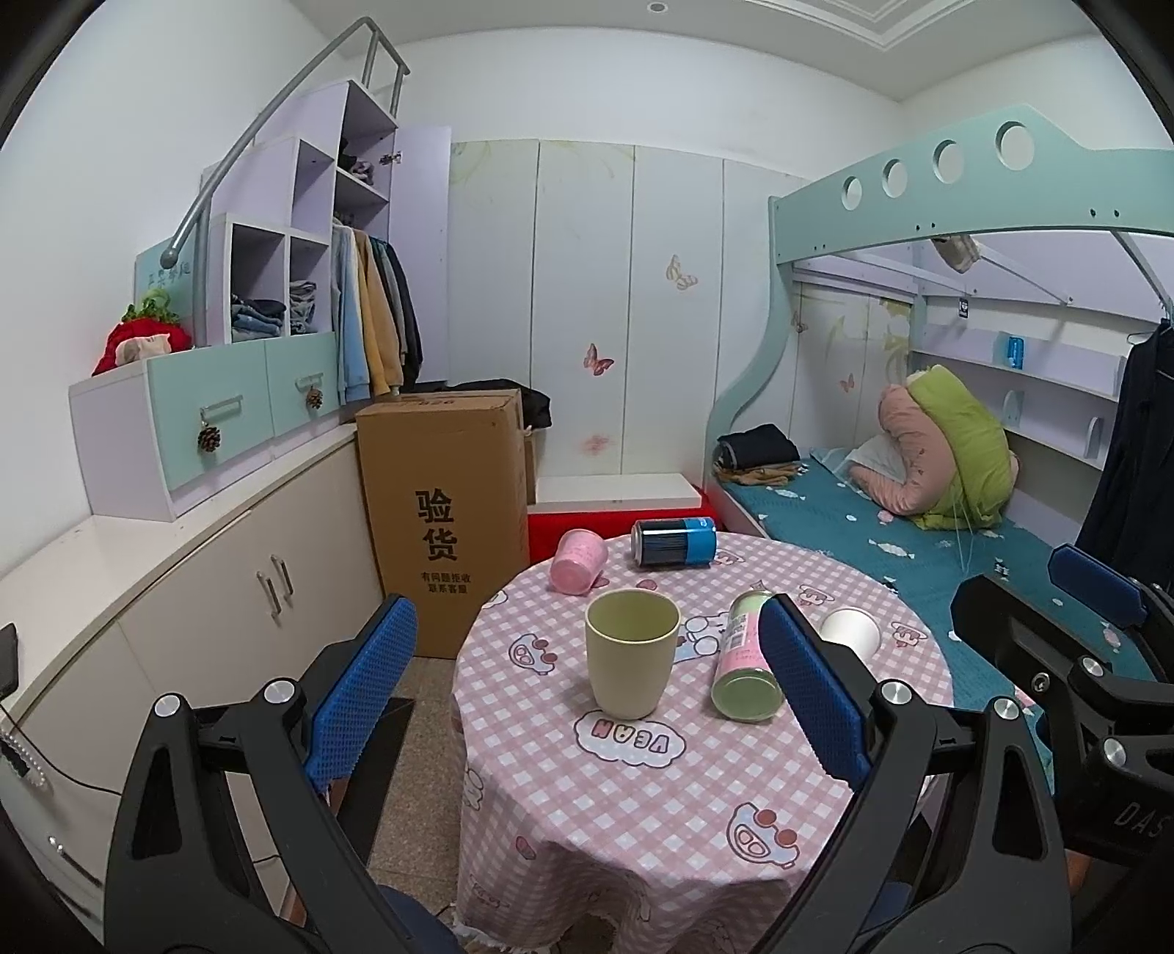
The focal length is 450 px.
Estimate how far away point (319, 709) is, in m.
0.064
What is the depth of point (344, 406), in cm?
124.1
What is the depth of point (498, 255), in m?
1.638
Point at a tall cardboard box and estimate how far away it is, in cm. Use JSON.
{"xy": [442, 461], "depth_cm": 114.8}
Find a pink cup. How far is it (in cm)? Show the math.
Pixel: (580, 558)
Opposite edges: (566, 593), (591, 531)
Apparent size = sqrt((591 - 566)**2 + (593 - 531)**2) = 67 px
Actual size ~ 8.5 cm
Depth = focal length * actual size / apparent size = 450 * 8.5 / 67 = 57.1 cm
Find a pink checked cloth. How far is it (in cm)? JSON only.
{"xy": [679, 826], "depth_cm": 24.7}
